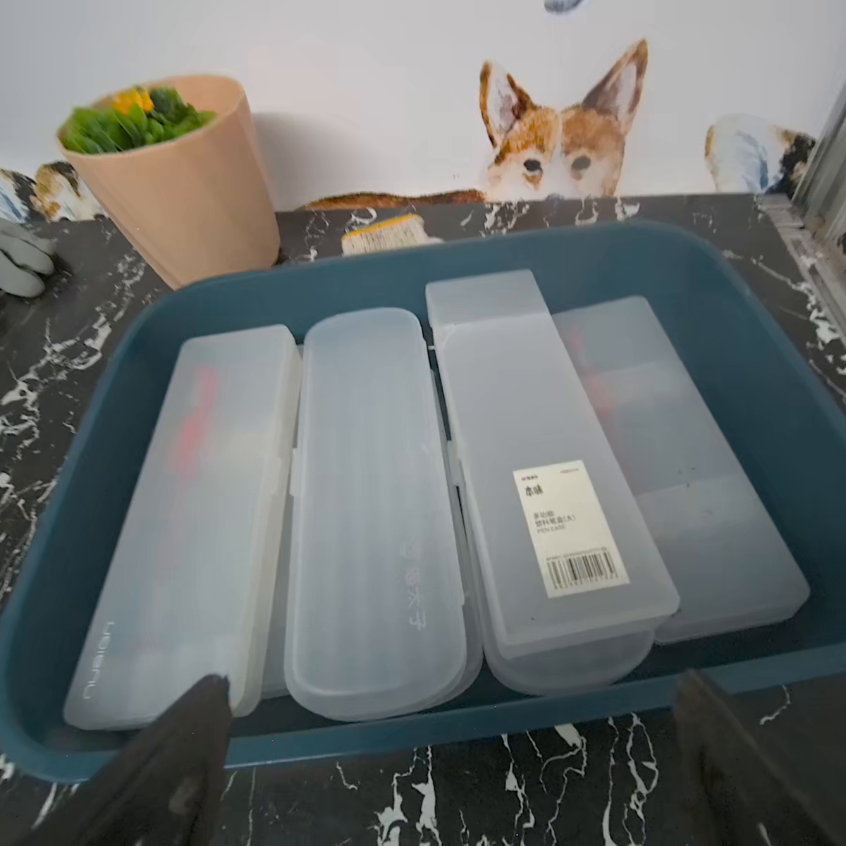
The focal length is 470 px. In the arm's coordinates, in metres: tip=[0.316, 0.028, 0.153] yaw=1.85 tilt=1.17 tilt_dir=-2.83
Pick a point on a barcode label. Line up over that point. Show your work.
Barcode label: at (565, 518)
Spot straight below the gripper: (485, 783)
Error right in the image ≈ 0.039 m
Error up in the image ≈ 0.079 m
Image right, in the arm's axes = (cos(yaw), sin(yaw)) = (cos(1.85), sin(1.85)) = (-0.276, 0.961)
Image up, in the arm's axes = (-sin(yaw), cos(yaw)) = (-0.961, -0.276)
Move = error right × image right + error up × image up = 0.039 × (-0.276, 0.961) + 0.079 × (-0.961, -0.276) = (-0.087, 0.016) m
Goal = tip + move = (0.316, 0.028) + (-0.087, 0.016) = (0.229, 0.044) m
Length of the move = √((-0.087)² + 0.016²) = 0.088 m
Already lined up (within 0.02 m)? 0.088 ≥ 0.02, so no
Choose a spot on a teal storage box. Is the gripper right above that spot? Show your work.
Teal storage box: at (833, 503)
Spot straight below the gripper: (485, 783)
Error right in the image ≈ 0.153 m
Error up in the image ≈ 0.084 m
Image right, in the arm's axes = (cos(yaw), sin(yaw)) = (cos(1.85), sin(1.85)) = (-0.276, 0.961)
Image up, in the arm's axes = (-sin(yaw), cos(yaw)) = (-0.961, -0.276)
Move = error right × image right + error up × image up = 0.153 × (-0.276, 0.961) + 0.084 × (-0.961, -0.276) = (-0.123, 0.124) m
Goal = tip + move = (0.316, 0.028) + (-0.123, 0.124) = (0.193, 0.152) m
Length of the move = √((-0.123)² + 0.124²) = 0.175 m
Lined up (within 0.02 m)? 0.175 ≥ 0.02, so no
